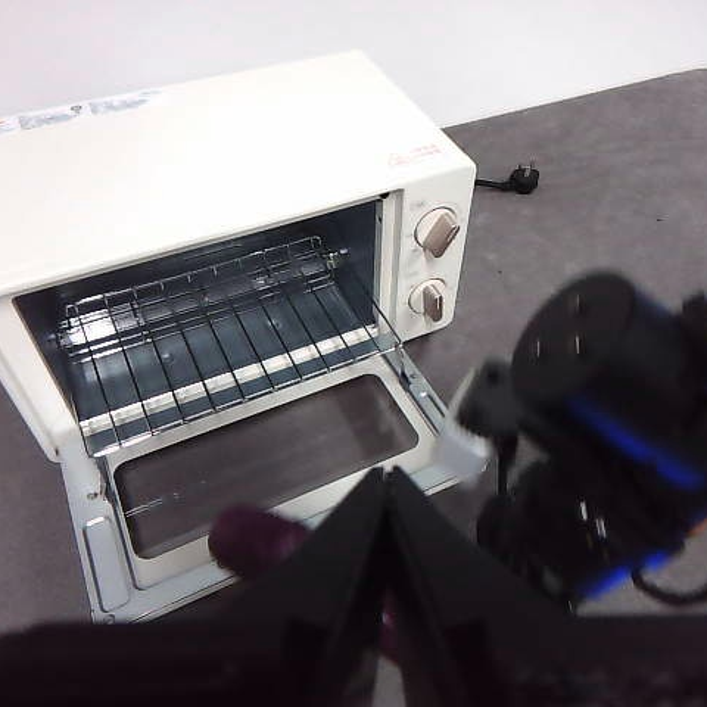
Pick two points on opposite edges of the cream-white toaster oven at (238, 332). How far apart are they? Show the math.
Real size ≈ 35.9 cm
Edge pixels: (1, 382), (456, 288)
Size in the image = √((456 − 1)² + (382 − 288)²) = 465 px
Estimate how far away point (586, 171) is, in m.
0.869
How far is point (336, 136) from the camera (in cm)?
52.1
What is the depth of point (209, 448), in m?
0.571
